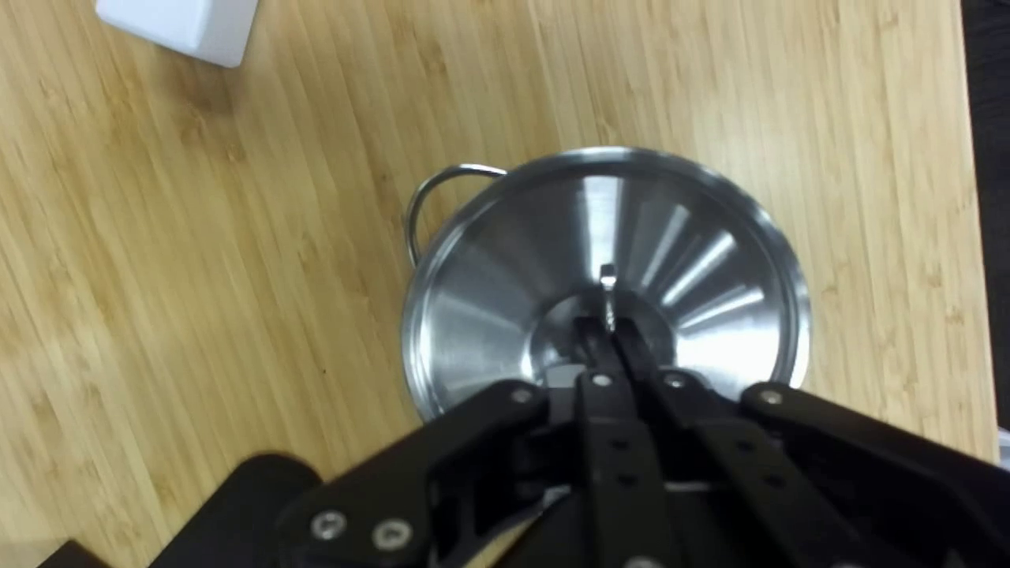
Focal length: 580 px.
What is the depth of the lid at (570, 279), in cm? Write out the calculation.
Actual size ≈ 11.6 cm
Edges: (408, 291), (799, 263)
Size in pixels = √((799 - 408)² + (291 - 263)²) = 392 px
Depth = focal length × actual size / size in pixels = 580 × 11.6 / 392 = 17.2 cm
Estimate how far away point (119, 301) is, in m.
0.258
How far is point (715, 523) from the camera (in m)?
0.088
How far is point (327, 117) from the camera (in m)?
0.237
